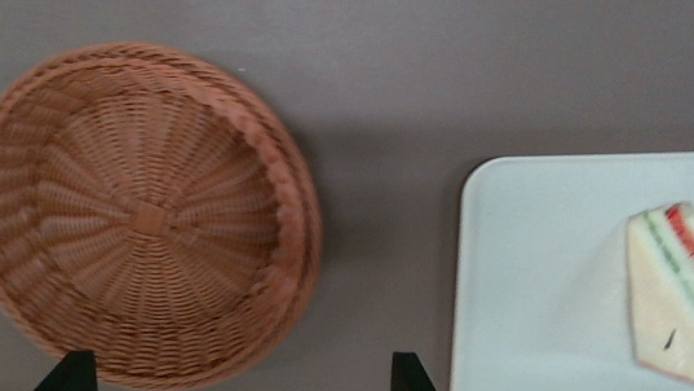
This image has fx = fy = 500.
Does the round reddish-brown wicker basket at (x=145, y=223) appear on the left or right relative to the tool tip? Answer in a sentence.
In this image, the round reddish-brown wicker basket at (x=145, y=223) sits on the gripper's left.
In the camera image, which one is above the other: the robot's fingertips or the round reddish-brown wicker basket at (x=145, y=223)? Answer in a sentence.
In the camera image, the round reddish-brown wicker basket at (x=145, y=223) is above the robot's fingertips.
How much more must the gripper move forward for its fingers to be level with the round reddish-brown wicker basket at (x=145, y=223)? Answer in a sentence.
Depth-wise, along the approach, the round reddish-brown wicker basket at (x=145, y=223) lies in front of the fingers by 281 millimetres.
